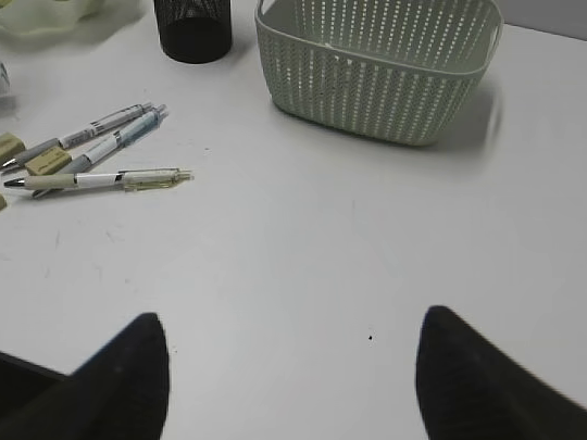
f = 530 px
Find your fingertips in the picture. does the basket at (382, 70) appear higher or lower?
higher
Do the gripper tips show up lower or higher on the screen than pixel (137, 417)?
higher
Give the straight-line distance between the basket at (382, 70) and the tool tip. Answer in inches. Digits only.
14.0
